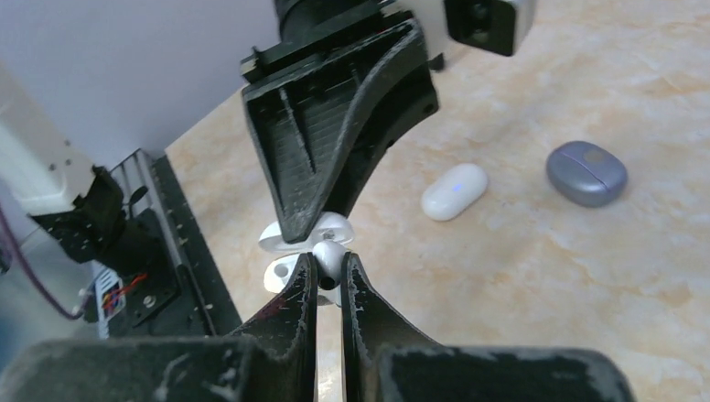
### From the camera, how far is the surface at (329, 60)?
Roughly 20.3 cm.

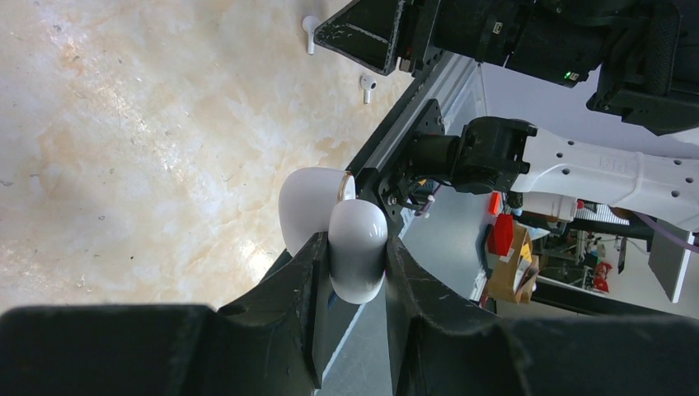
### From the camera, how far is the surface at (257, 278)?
Roughly 31.6 cm.

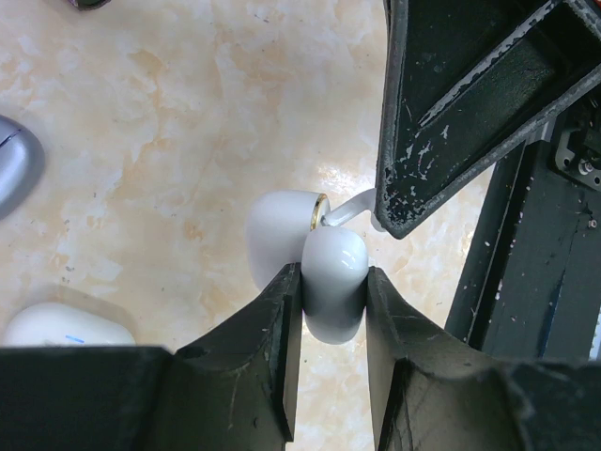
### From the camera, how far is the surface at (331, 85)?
Roughly 30.4 cm.

